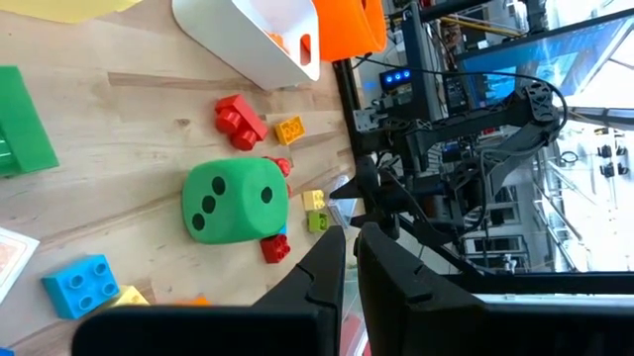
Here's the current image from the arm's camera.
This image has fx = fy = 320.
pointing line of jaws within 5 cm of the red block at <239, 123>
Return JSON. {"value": false}
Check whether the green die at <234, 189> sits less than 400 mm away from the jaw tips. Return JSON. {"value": true}
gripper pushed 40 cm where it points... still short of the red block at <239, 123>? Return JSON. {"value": false}
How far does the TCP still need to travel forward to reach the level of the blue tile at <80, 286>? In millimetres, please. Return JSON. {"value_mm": 79}
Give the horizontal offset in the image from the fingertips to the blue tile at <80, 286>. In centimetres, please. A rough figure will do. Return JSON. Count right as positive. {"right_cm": -17}
